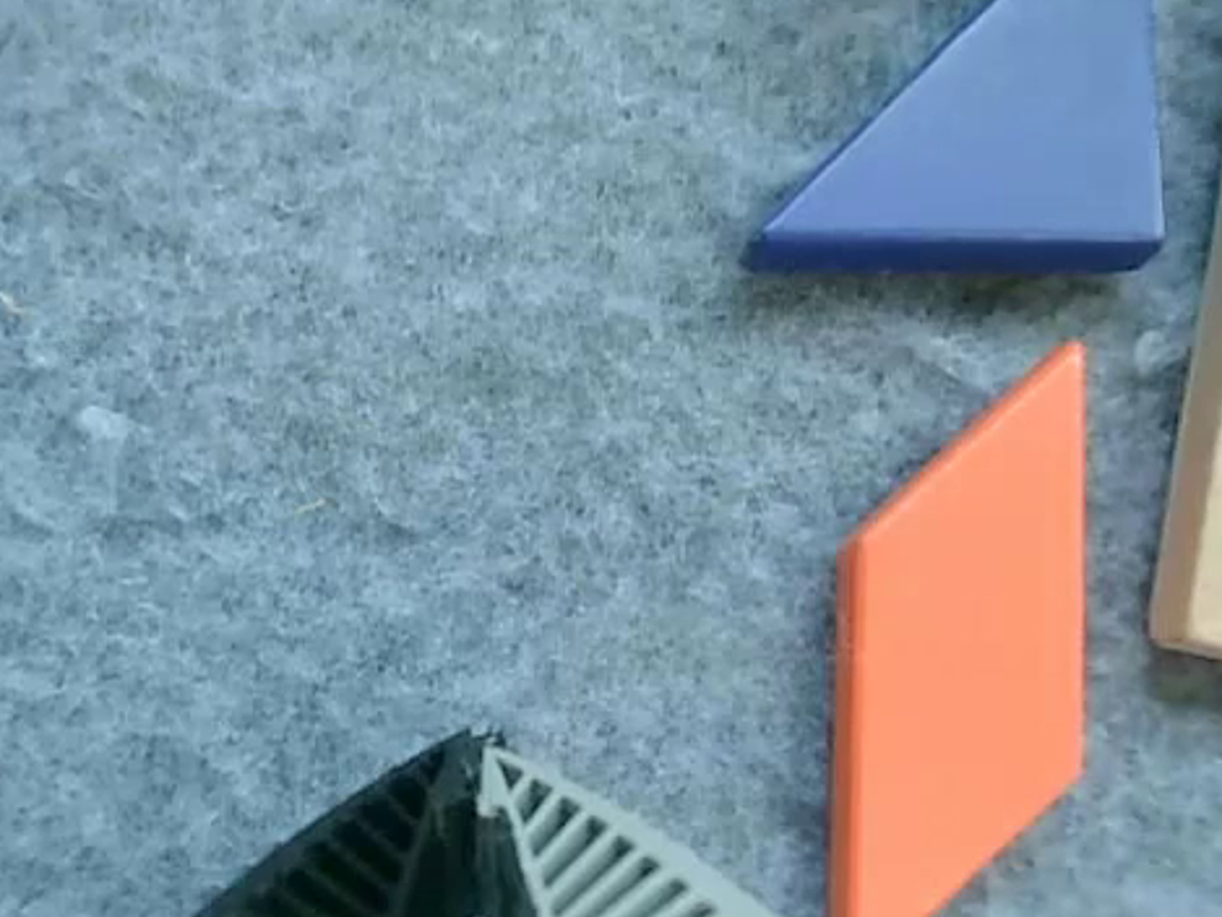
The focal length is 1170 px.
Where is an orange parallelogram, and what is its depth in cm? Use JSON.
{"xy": [960, 660], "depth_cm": 12.7}
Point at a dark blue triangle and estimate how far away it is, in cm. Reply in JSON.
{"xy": [1014, 141], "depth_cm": 13.1}
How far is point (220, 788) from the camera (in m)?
0.134
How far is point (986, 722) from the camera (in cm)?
12.7
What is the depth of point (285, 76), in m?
0.141
